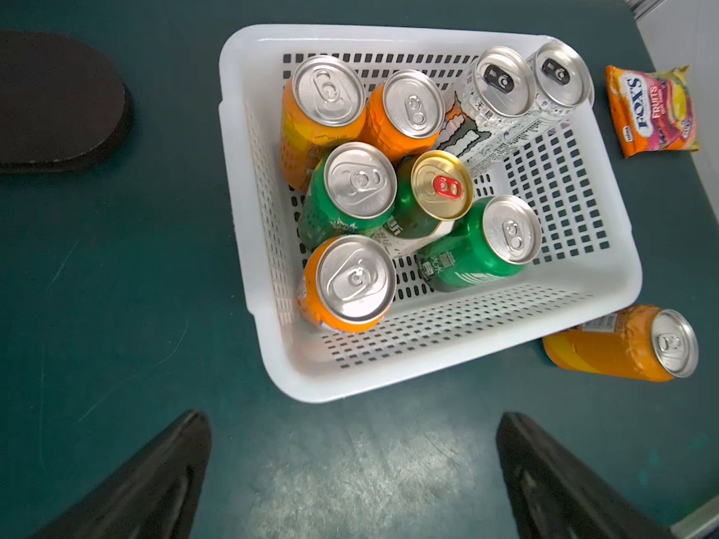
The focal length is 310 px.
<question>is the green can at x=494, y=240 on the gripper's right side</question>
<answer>Yes.</answer>
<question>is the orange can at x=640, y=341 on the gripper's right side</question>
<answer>Yes.</answer>
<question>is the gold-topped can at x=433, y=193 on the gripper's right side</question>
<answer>Yes.</answer>
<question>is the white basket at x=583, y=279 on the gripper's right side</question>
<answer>Yes.</answer>
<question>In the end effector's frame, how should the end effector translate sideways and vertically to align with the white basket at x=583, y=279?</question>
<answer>The gripper should go 23.3 cm right and 7.2 cm down.</answer>
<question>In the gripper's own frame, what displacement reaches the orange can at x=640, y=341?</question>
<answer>The TCP reaches the orange can at x=640, y=341 after a tool-frame translation of 25.0 cm right, 9.5 cm down and 14.4 cm forward.</answer>
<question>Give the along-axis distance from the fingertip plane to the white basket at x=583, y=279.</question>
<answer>20.6 cm more.</answer>
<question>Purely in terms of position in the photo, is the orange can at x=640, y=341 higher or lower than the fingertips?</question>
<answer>The orange can at x=640, y=341 is higher in the photo.</answer>
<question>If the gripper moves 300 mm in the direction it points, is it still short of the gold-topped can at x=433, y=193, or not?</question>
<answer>No.</answer>
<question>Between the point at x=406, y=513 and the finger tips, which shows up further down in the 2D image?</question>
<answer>In the 2D image, the point at x=406, y=513 appears further down.</answer>
